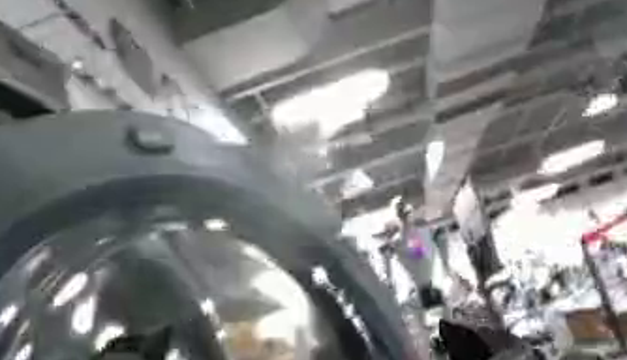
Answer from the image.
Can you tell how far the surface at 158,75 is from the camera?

4.40 m

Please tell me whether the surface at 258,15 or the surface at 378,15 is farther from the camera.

the surface at 378,15

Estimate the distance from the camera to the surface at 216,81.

6.15 m

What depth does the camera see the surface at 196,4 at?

5.33 m

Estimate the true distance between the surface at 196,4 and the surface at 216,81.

0.98 m

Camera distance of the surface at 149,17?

4.56 m

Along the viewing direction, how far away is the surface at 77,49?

3.04 m

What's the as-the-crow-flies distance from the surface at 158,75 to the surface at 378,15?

2.81 m

